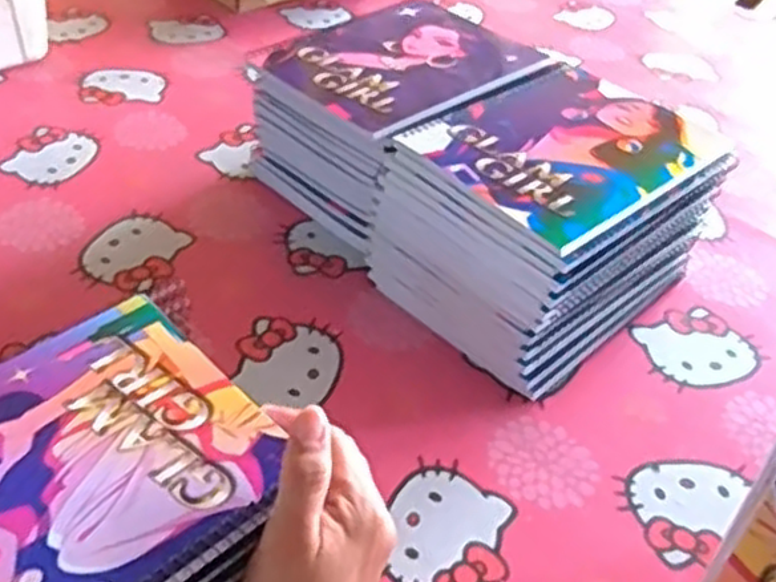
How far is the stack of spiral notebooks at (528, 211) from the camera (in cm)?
61.9
